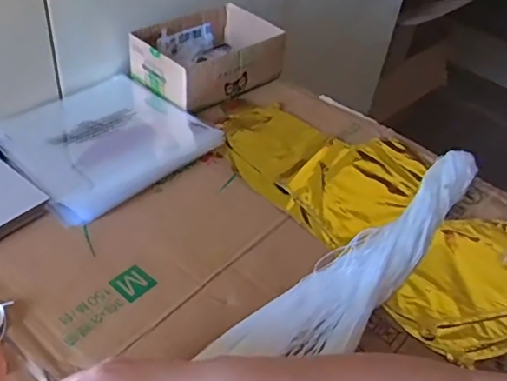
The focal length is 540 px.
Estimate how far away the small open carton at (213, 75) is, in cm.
78.0
